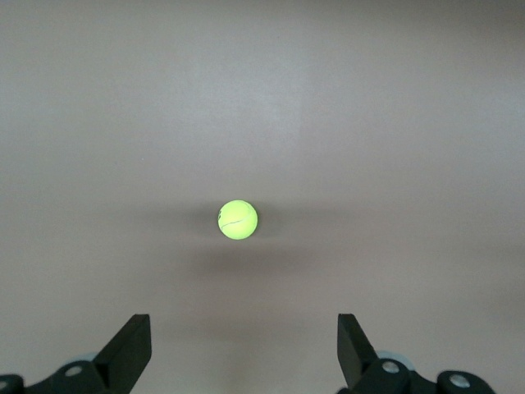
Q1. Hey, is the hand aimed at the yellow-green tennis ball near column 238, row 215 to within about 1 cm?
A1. nope

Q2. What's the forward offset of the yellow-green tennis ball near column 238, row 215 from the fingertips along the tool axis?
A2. 33.7 cm

